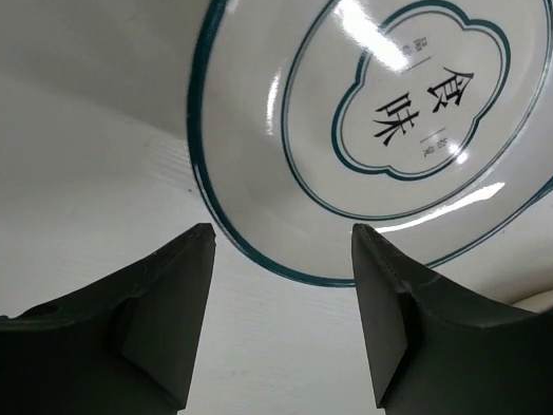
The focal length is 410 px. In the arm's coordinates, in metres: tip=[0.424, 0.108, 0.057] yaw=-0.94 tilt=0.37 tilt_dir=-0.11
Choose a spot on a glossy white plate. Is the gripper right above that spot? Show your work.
Glossy white plate: pixel (400, 96)
Going straight down, the gripper lands at: (267, 195)
Gap right in the image ≈ 0.056 m
Gap up in the image ≈ 0.034 m
Image right, in the arm's axes = (cos(yaw), sin(yaw)) = (cos(-0.94), sin(-0.94)) = (0.590, -0.808)
Image up, in the arm's axes = (-sin(yaw), cos(yaw)) = (0.808, 0.590)
Move = gap right × image right + gap up × image up = 0.056 × (0.590, -0.808) + 0.034 × (0.808, 0.590) = (0.061, -0.025) m
New position = tip + move = (0.424, 0.108) + (0.061, -0.025) = (0.485, 0.083) m
Distance to move = √(0.061² + (-0.025)²) = 0.066 m
Lined up (within 0.02 m)? 0.066 ≥ 0.02, so no
